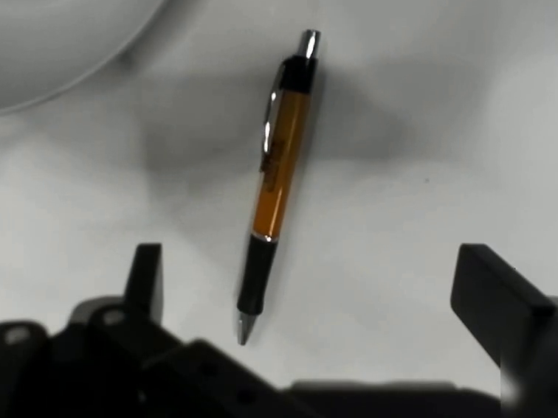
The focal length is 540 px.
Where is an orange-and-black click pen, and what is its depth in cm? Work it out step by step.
Location: (278, 183)
Endpoints: (239, 340), (303, 33)
Span in pixels = sqrt((303 - 239)^2 + (340 - 33)^2) = 314 px
Real span: about 13.9 cm
Distance = focal length * real span / span in pixels = 540 * 13.9 / 314 = 23.9 cm
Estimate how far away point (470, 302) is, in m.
0.150
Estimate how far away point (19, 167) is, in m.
0.244
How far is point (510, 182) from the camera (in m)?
0.228
